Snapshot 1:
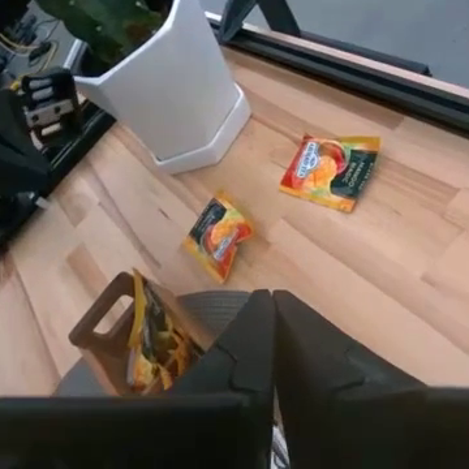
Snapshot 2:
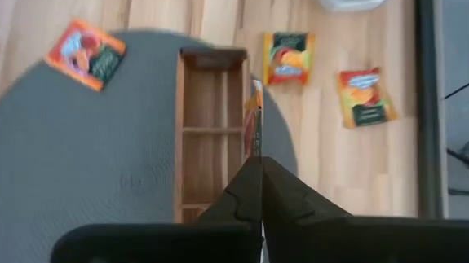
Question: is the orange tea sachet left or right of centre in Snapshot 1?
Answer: right

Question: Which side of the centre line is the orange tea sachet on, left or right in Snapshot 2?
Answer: right

